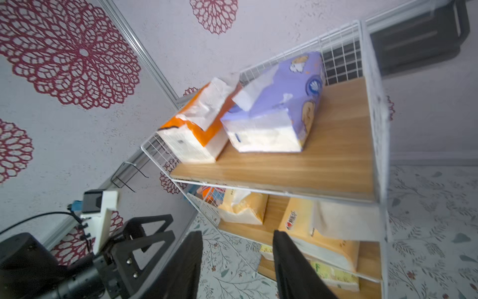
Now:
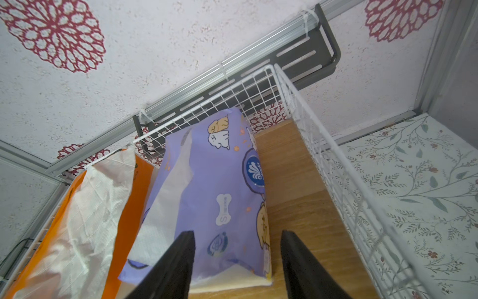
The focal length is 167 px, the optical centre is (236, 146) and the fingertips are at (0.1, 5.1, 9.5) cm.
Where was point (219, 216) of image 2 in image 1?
[282, 99]
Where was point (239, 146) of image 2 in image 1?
[309, 71]
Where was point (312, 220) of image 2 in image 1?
[346, 130]
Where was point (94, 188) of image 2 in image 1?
[215, 86]
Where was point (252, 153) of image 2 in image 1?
[317, 77]
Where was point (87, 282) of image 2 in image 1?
[208, 114]
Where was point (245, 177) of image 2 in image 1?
[306, 87]
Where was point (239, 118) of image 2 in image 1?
[317, 57]
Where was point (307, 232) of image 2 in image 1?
[339, 135]
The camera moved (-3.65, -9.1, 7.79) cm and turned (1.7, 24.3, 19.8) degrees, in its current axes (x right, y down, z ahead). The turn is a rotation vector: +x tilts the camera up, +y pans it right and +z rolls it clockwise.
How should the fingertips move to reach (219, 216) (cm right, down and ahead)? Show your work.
Match in image 1: (282, 99)
Lens distortion: small, but non-square pixels can throw off triangulation
Depth ≈ 11.8 cm
Right of the camera ≈ -1.3 cm
Down from the camera ≈ 4.6 cm
From the fingertips = (right, down, depth) − fingertips = (-1.3, 4.6, 11.8) − (0.1, 5.1, 9.5) = (-1.4, -0.5, 2.3) cm
Would closing now pinch that exact spot? no
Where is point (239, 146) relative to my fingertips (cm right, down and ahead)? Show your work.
Match in image 1: (309, 71)
Lens distortion: small, but non-square pixels can throw off triangulation
Depth ≈ 14.8 cm
Right of the camera = (x − centre x) × depth / focal length = (239 − 236) × 14.8 / 167 = 0.3 cm
Down from the camera = (y − centre y) × depth / focal length = (146 − 146) × 14.8 / 167 = 0.0 cm
From the fingertips = (right, down, depth) − fingertips = (0.3, 0.0, 14.8) − (0.1, 5.1, 9.5) = (0.2, -5.1, 5.3) cm
Would closing now pinch that exact spot? no
